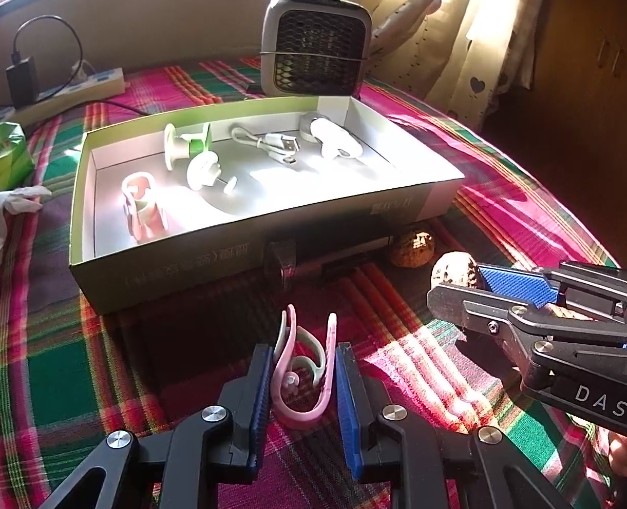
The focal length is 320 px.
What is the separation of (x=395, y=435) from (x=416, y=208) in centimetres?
15.6

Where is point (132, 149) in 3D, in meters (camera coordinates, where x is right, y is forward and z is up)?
(-0.141, 0.209, 0.085)

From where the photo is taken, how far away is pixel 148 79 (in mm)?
382

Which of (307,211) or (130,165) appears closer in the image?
(307,211)

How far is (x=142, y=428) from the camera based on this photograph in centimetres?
9.8

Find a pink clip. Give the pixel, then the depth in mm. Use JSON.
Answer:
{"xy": [302, 380], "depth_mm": 115}

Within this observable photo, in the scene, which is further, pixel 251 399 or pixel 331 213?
pixel 331 213

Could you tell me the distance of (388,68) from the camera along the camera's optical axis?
71.9 centimetres

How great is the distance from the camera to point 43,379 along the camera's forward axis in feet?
0.319

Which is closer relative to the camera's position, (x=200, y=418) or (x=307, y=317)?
(x=200, y=418)

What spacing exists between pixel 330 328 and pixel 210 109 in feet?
0.646

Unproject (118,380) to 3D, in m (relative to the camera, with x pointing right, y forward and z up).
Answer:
(-0.084, 0.109, -0.053)

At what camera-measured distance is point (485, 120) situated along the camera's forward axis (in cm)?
89.2

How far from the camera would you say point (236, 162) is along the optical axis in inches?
8.97

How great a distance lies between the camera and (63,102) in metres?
0.283

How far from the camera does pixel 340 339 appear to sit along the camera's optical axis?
144 millimetres

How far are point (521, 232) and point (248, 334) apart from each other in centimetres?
24.9

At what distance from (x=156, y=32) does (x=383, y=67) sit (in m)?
0.563
